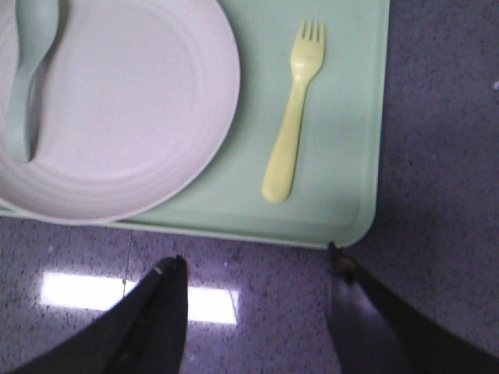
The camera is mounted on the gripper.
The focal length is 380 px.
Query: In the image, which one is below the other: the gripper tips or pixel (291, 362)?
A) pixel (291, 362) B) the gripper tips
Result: A
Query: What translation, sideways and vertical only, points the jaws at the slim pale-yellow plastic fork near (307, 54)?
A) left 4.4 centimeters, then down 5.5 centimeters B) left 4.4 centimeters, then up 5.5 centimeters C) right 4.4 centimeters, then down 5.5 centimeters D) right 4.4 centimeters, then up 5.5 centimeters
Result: D
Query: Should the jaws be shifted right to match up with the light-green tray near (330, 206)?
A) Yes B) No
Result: A
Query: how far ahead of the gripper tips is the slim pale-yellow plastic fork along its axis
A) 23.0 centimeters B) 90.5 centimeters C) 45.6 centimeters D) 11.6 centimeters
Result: A
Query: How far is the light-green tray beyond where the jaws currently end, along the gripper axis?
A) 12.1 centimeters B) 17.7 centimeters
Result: B
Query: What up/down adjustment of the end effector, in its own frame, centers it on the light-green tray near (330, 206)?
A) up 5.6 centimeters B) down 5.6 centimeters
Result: B
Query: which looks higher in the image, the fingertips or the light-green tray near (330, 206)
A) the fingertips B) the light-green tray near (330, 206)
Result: B
